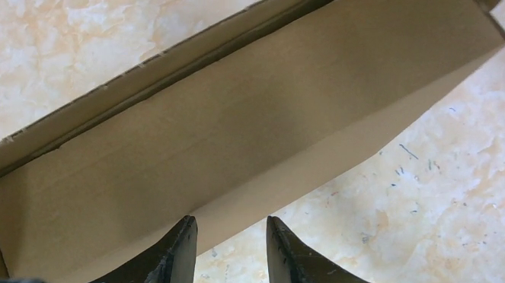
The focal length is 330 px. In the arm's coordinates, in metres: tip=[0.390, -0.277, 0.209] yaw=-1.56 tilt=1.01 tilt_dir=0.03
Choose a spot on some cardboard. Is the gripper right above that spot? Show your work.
Cardboard: pixel (226, 127)
Spot straight below the gripper: (236, 226)
Gap right in the picture ≈ -0.002 m
Gap up in the picture ≈ 0.047 m
Picture right, in the arm's axes = (cos(yaw), sin(yaw)) = (cos(-1.56), sin(-1.56)) = (0.011, -1.000)
Picture up, in the arm's axes = (-sin(yaw), cos(yaw)) = (1.000, 0.011)
Move = gap right · picture right + gap up · picture up = -0.002 · (0.011, -1.000) + 0.047 · (1.000, 0.011) = (0.047, 0.003) m
New position = tip + move = (0.390, -0.277) + (0.047, 0.003) = (0.437, -0.274) m
Length of the move = √(0.047² + 0.003²) = 0.047 m
Lined up (within 0.02 m)? 0.047 ≥ 0.02, so no
